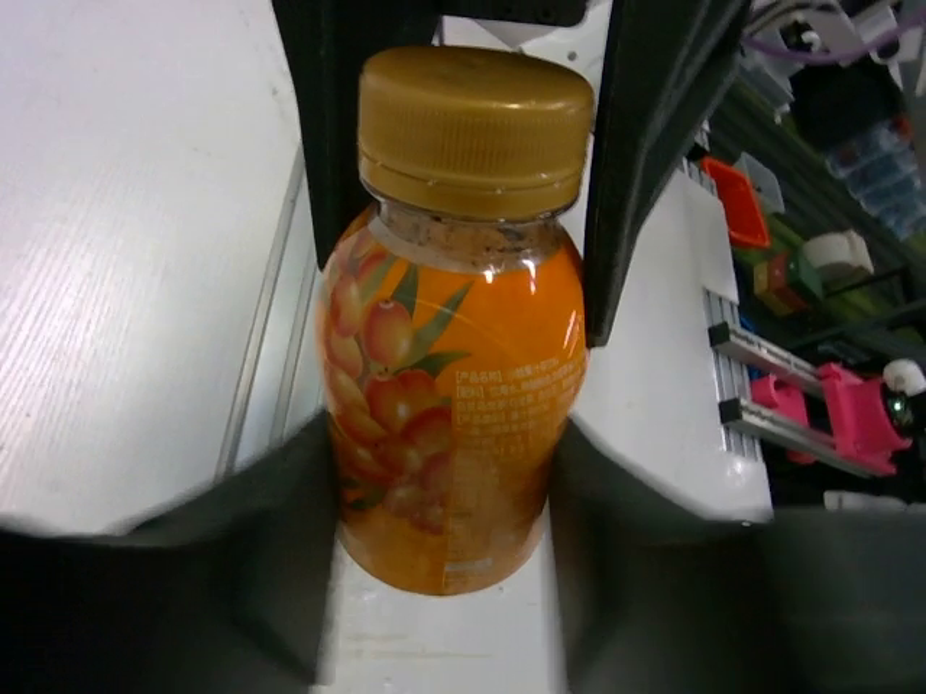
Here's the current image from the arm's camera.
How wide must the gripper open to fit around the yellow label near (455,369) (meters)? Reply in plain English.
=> About 0.047 m across.
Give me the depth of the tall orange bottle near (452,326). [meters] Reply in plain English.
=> I'd estimate 0.094 m.
